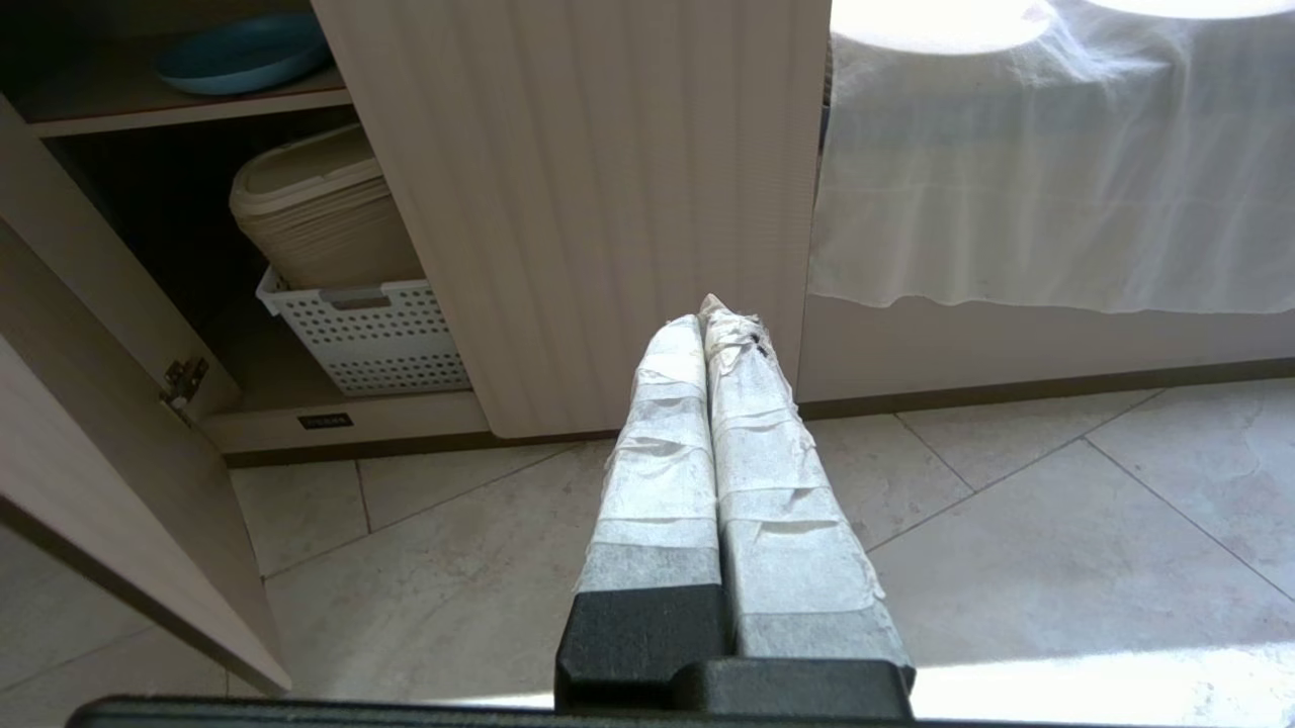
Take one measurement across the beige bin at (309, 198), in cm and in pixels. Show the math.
Actual span ≈ 18.0 cm
Opposite edges: (286, 144), (346, 286)
Span in pixels = √((346 - 286)² + (286 - 144)²) = 154 px
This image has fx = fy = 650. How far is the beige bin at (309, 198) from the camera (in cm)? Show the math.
Distance from the camera = focal length · actual span / span in pixels = 650 · 18.0 / 154 = 76.0 cm
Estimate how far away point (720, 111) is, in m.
0.574
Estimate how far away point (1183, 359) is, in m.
0.845
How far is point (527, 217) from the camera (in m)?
0.643
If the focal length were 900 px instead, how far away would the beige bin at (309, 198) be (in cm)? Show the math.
Distance from the camera = focal length · actual span / span in pixels = 900 · 18.0 / 154 = 105.2 cm
